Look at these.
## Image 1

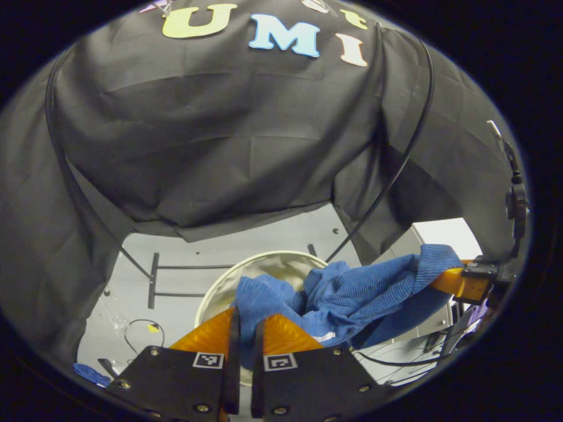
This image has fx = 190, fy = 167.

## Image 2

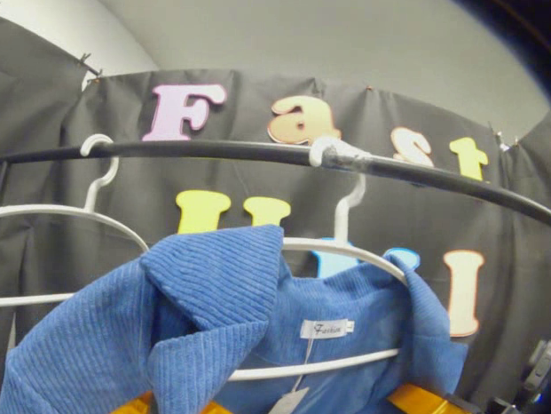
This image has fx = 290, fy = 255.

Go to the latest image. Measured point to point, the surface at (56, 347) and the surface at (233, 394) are 16.3 centimetres apart.
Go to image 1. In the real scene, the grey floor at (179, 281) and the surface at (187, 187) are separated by 50.4 centimetres, point to point.
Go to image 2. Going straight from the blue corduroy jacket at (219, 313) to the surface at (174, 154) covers 19.5 centimetres.
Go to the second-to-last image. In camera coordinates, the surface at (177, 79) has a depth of 43.7 centimetres.
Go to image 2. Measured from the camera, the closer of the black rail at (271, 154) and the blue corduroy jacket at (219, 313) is the blue corduroy jacket.
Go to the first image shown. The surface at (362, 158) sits 108.5 centimetres from the camera.
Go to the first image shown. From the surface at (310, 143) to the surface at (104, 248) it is 117.4 centimetres.
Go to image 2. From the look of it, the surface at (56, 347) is 8.7 centimetres from the camera.
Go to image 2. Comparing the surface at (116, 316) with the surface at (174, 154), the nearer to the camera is the surface at (116, 316).
